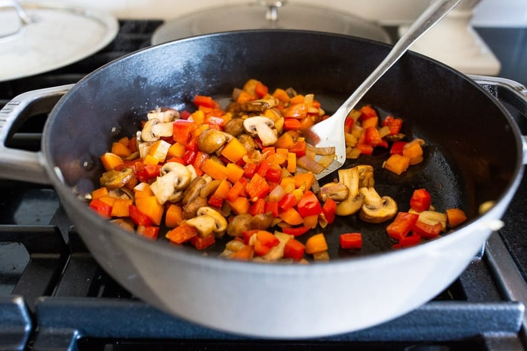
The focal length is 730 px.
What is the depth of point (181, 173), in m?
0.466
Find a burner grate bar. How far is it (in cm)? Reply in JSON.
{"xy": [176, 327], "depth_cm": 38.8}
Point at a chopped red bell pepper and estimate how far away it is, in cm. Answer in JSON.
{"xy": [402, 225], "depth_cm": 44.7}
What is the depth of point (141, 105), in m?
0.520
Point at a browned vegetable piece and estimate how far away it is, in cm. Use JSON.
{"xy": [376, 206], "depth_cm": 46.0}
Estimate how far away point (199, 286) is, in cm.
33.8
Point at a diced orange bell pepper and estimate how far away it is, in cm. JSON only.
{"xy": [182, 233], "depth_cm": 43.3}
